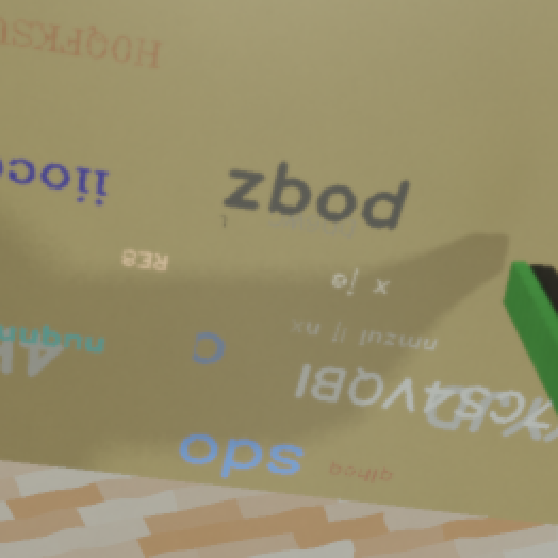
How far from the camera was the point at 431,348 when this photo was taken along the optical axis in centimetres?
14.6

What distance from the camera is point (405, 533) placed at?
0.31m

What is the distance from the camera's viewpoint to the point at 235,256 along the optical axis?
133 mm

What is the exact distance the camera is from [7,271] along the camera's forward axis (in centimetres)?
13.2

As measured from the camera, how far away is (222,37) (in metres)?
0.11

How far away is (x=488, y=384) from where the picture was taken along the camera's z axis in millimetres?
152

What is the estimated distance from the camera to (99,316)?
138 mm

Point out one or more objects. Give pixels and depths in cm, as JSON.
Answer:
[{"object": "box", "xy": [299, 94], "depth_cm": 11.8}]

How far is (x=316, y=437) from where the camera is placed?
157mm
